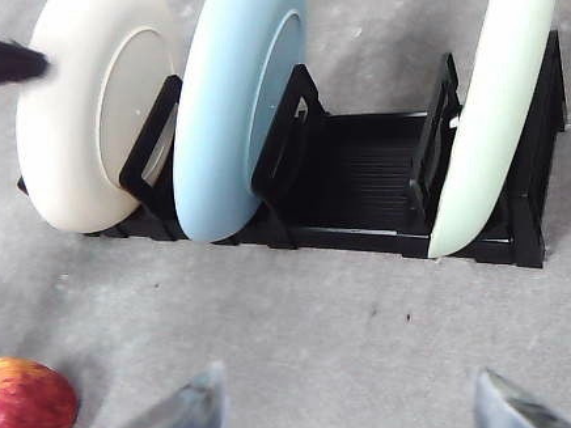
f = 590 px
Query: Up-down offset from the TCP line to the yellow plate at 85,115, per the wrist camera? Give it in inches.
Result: 1.1 inches up
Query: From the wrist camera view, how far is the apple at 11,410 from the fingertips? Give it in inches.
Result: 13.8 inches
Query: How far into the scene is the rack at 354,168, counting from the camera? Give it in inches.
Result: 17.9 inches
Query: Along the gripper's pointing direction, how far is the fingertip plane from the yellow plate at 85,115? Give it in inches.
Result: 11.0 inches
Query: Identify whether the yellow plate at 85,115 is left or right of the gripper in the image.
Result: left
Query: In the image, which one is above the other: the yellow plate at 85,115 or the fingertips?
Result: the yellow plate at 85,115
